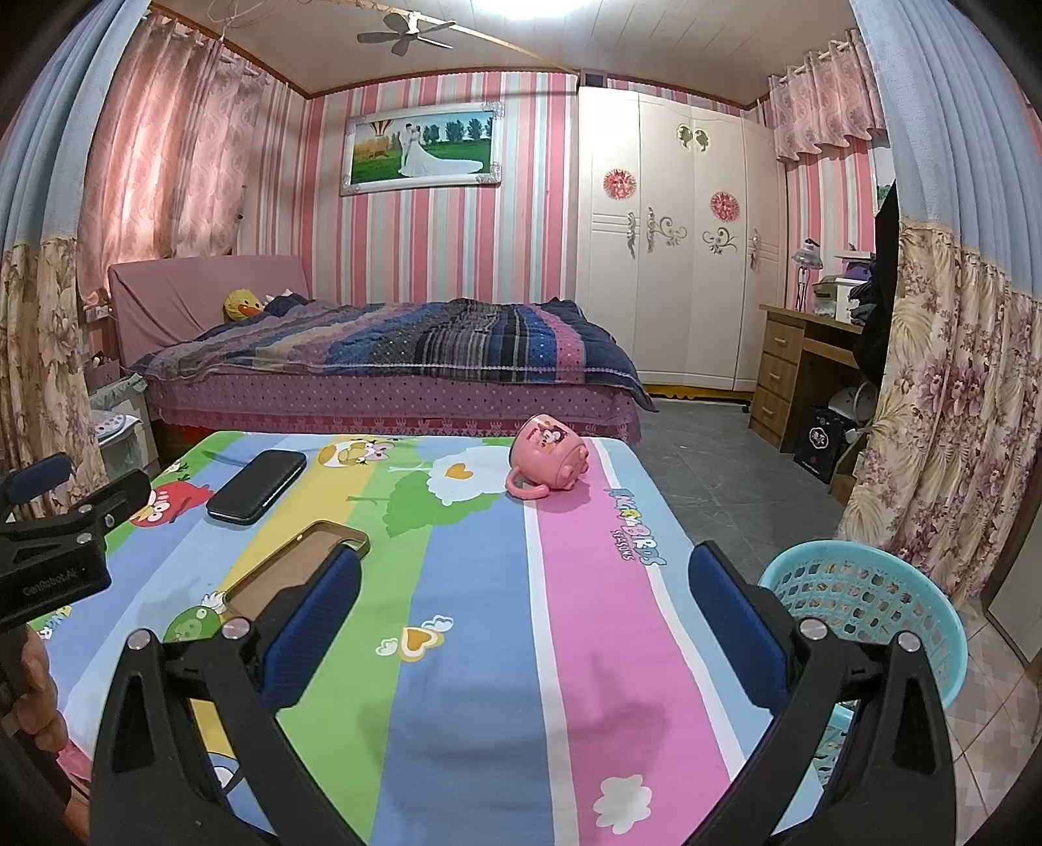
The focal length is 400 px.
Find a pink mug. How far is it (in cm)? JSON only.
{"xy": [548, 453], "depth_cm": 44.6}
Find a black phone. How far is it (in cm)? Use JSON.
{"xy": [247, 494], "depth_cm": 39.0}
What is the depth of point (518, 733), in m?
0.191
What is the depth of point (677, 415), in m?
2.318
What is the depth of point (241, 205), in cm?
191.4
